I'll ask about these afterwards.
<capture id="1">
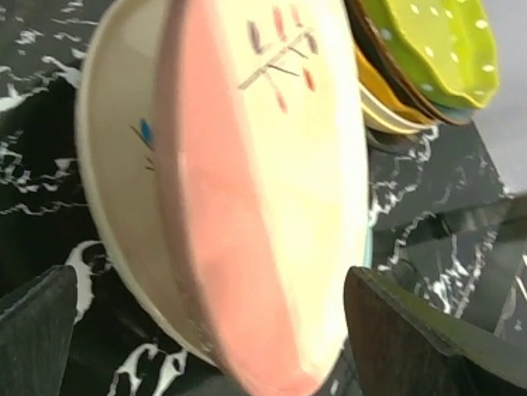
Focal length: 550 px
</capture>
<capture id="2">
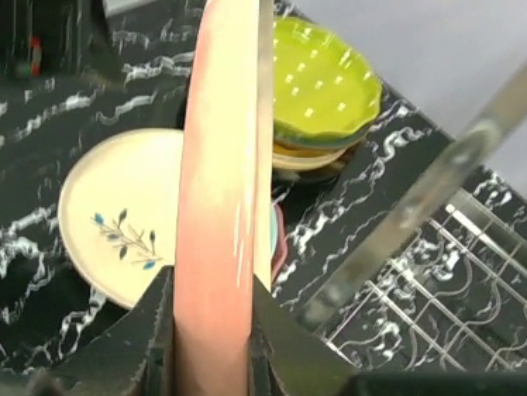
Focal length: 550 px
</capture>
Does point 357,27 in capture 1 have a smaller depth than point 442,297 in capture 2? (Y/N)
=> Y
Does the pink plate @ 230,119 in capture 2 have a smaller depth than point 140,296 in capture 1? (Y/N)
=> Y
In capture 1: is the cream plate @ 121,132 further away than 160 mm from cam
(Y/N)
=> Y
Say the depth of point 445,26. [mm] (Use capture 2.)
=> about 725 mm
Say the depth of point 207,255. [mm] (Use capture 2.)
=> about 98 mm
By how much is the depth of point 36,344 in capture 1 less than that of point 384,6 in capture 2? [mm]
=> 654 mm
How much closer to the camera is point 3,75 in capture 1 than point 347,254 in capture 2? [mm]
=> 375 mm
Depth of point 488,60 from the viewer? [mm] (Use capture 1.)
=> about 461 mm
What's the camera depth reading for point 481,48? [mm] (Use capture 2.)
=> about 709 mm
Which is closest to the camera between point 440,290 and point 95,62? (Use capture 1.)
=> point 95,62
